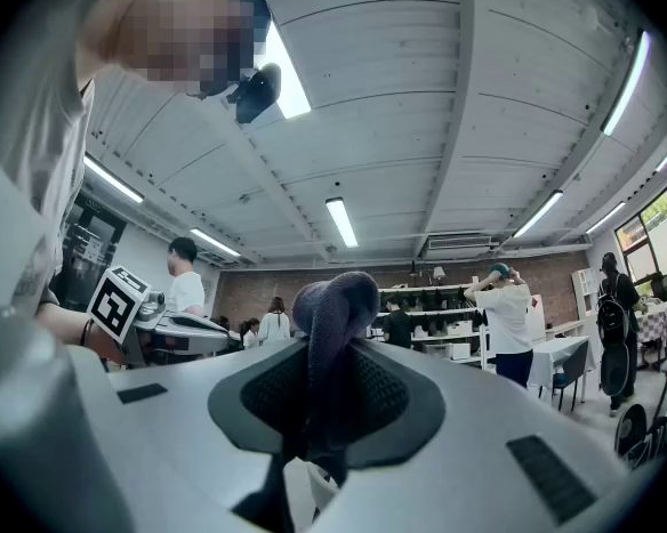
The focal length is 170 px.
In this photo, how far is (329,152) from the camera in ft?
5.243

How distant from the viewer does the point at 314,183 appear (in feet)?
6.658

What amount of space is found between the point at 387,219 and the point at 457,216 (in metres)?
1.183

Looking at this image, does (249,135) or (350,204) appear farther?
(350,204)

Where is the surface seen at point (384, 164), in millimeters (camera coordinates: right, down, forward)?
(569, -1122, 1703)

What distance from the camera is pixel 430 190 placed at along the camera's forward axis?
1994 mm

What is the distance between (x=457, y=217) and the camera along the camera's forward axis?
245.9 cm

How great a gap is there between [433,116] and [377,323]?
127.48 inches

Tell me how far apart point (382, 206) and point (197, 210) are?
10.571ft

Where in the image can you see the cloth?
[332, 329]

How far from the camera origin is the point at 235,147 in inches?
52.16

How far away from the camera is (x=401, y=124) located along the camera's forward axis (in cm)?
124.1

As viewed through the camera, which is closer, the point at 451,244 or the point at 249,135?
the point at 249,135

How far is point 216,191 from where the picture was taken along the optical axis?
2145 millimetres

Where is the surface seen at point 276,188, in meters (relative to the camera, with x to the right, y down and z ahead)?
(-0.719, -0.983, 2.014)

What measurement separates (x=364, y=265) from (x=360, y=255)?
28.0cm

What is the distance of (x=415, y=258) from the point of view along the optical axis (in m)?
3.515

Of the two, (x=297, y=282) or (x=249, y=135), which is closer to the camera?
(x=249, y=135)
